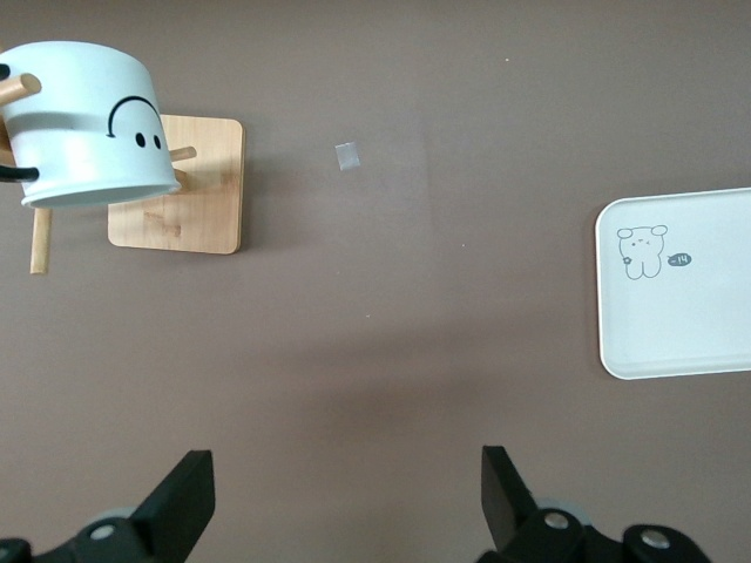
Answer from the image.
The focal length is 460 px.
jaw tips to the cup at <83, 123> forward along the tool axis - 12 cm
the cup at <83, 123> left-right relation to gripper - left
